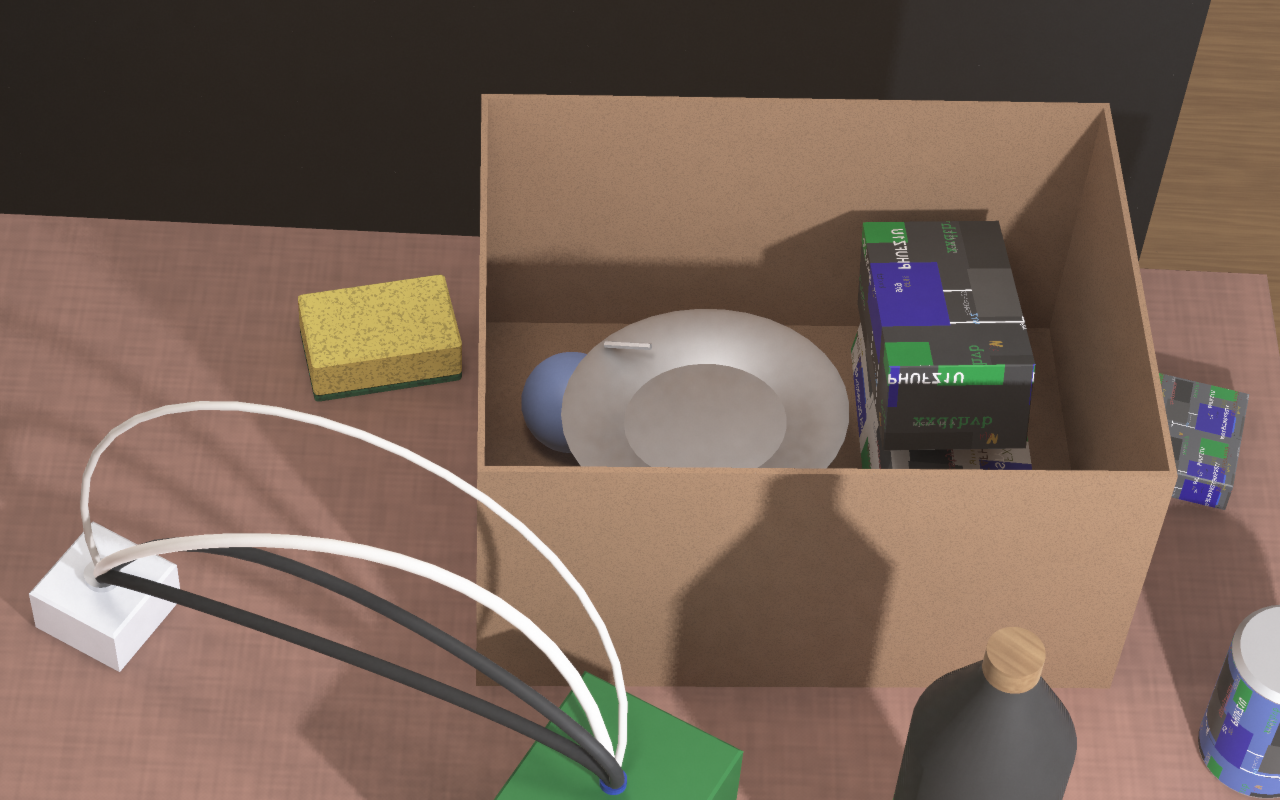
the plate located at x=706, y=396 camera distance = 6.0 feet
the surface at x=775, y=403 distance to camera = 6.0 feet
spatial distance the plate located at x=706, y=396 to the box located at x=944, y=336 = 0.5 feet
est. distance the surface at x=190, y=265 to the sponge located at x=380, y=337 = 0.6 feet
